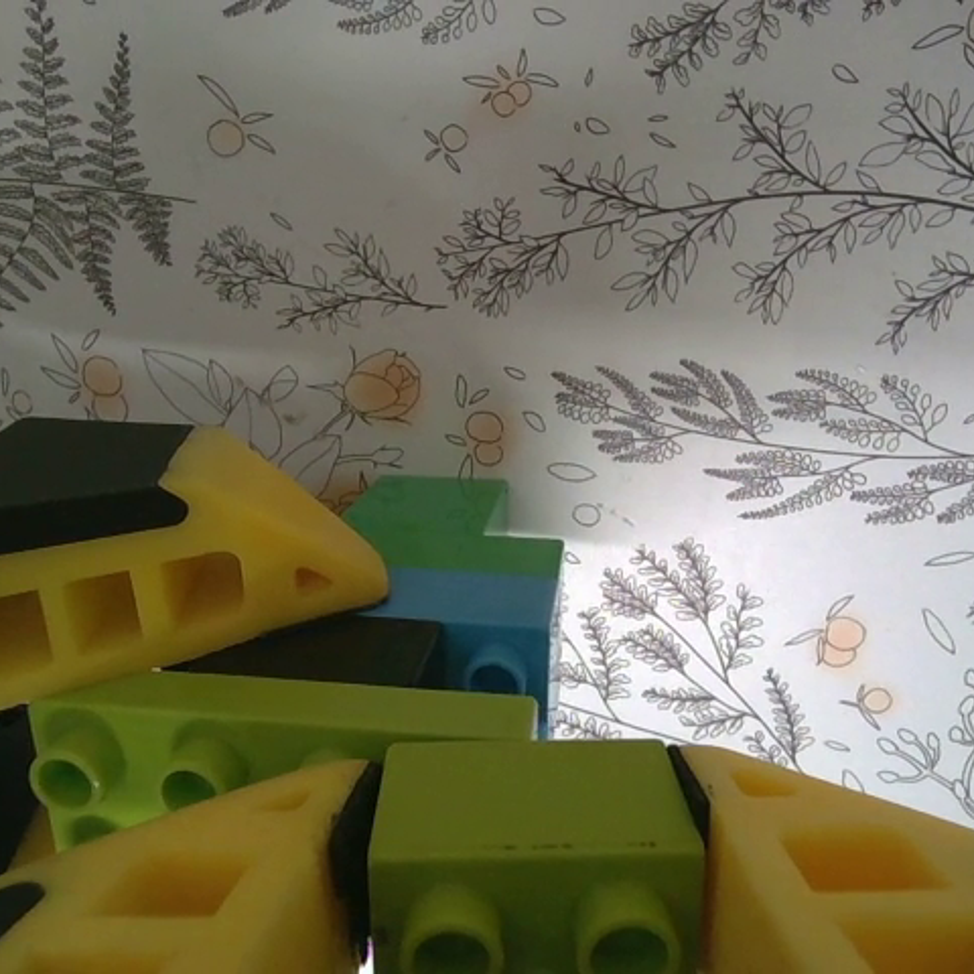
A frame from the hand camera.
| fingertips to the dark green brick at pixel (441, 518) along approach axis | 79 millimeters. |
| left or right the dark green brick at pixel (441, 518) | Left. |
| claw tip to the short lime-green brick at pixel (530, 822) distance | 16 millimeters. |
